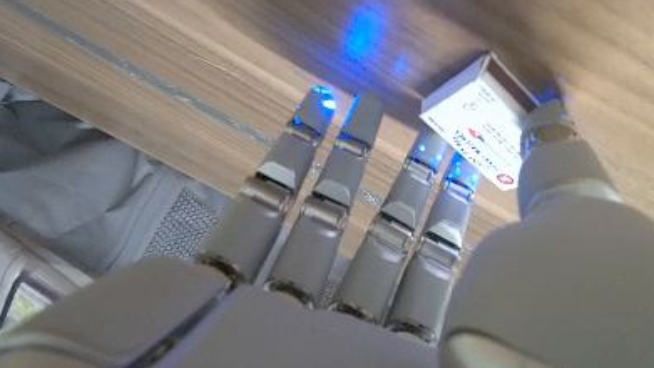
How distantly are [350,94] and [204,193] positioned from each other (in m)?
0.392

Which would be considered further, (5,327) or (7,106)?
(7,106)

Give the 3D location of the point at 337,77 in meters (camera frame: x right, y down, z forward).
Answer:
(0.006, -0.045, 0.181)

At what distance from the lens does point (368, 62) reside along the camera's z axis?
161mm

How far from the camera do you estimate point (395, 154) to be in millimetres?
214

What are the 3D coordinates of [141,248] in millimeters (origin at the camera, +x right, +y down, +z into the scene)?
(-232, 79, 507)

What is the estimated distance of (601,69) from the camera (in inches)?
4.29

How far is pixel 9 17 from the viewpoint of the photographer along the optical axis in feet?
1.068

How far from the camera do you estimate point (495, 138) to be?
13.6 centimetres

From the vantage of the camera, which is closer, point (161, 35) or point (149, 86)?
point (161, 35)

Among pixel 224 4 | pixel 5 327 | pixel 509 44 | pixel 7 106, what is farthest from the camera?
pixel 7 106

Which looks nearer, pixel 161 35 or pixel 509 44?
pixel 509 44

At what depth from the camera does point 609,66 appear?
0.350ft

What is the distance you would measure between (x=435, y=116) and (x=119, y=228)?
19.03 inches

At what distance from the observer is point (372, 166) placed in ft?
0.793

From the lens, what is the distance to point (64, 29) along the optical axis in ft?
0.966

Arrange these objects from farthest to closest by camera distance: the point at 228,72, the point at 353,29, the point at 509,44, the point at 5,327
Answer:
the point at 5,327, the point at 228,72, the point at 353,29, the point at 509,44

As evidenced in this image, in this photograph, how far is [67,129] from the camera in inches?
21.82

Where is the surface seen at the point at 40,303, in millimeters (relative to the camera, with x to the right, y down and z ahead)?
(-305, 123, 439)

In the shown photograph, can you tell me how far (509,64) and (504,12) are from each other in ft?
0.061

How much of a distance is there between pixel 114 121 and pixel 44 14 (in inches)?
7.20

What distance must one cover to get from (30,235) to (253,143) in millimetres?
331

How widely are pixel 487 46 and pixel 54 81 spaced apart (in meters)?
0.445
